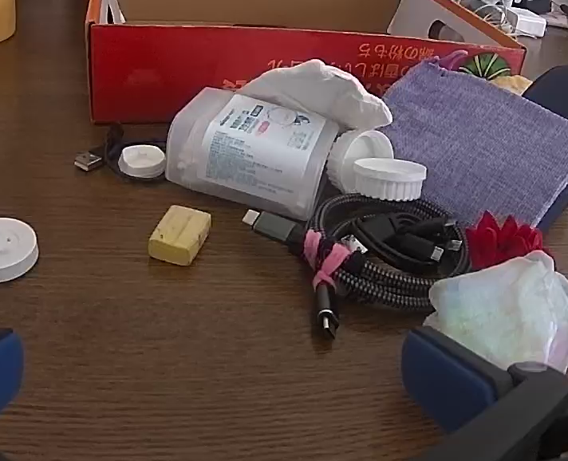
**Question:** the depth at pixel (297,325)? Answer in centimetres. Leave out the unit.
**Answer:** 26

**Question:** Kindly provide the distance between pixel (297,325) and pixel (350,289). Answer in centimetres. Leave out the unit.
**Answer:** 3

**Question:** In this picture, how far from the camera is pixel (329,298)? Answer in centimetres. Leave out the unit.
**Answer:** 27

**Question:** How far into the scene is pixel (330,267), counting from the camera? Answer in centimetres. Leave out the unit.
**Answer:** 27

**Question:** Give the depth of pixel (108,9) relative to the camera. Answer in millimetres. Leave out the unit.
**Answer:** 464

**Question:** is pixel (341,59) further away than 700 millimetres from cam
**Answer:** No

